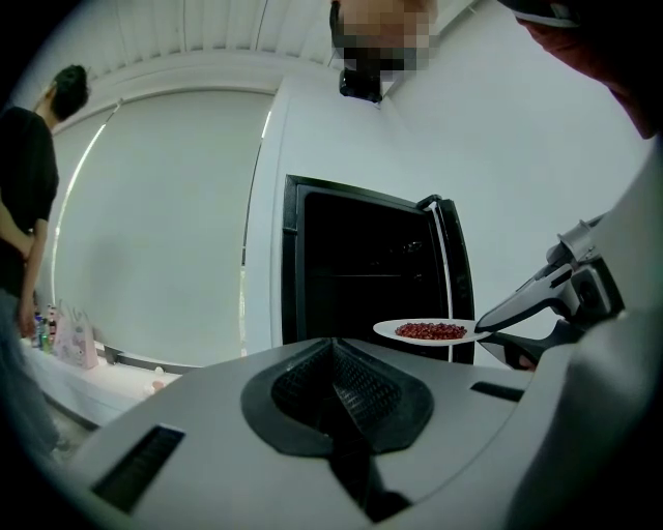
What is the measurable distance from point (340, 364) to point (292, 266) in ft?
0.601

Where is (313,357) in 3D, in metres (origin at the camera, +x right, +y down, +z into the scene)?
(-0.011, 0.058, 0.086)

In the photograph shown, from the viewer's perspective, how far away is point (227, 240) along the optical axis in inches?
27.44

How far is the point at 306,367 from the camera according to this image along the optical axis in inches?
3.11

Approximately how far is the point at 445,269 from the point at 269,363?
0.428m

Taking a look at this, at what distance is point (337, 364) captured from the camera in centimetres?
9.6

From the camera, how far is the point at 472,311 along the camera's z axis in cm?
28.4

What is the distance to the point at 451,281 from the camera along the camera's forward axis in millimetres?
331

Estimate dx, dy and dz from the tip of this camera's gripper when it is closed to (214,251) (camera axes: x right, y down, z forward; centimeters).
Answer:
(-59.0, -11.1, 56.5)

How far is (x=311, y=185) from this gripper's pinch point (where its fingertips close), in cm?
29.1

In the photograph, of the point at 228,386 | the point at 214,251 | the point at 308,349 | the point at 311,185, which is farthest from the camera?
the point at 214,251

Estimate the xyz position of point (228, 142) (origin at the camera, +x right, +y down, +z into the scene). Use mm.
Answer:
(-654, -764, 736)

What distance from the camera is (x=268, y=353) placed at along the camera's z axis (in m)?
0.081

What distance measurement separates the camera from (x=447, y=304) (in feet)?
1.088

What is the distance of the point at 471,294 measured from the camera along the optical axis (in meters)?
0.293

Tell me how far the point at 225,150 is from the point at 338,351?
46.43 inches

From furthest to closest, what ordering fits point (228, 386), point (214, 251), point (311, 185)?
point (214, 251) > point (311, 185) > point (228, 386)

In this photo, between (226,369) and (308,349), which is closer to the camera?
(226,369)

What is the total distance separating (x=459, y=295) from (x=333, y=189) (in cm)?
38.3

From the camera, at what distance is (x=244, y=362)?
2.67 inches

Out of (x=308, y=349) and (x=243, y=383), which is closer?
(x=243, y=383)

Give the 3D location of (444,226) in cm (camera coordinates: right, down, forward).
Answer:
(30.0, -9.7, 35.6)

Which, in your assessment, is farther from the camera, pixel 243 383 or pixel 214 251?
pixel 214 251

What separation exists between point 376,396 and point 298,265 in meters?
0.214

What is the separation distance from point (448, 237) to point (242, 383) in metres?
0.465

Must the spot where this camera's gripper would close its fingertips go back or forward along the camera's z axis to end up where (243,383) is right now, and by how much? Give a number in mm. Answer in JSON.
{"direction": "back", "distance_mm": 59}
